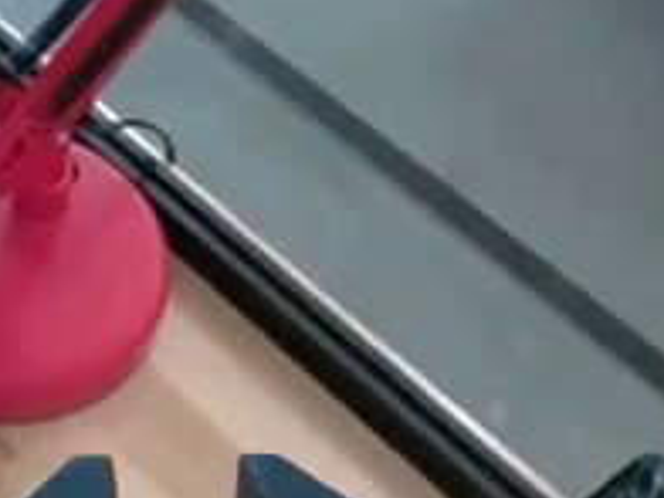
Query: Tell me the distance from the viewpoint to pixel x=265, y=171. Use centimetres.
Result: roughly 182.1 centimetres
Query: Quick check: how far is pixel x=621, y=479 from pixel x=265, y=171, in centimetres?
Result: roughly 138.1 centimetres
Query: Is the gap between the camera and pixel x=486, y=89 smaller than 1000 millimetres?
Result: no
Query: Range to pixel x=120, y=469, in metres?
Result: roughly 0.425 metres
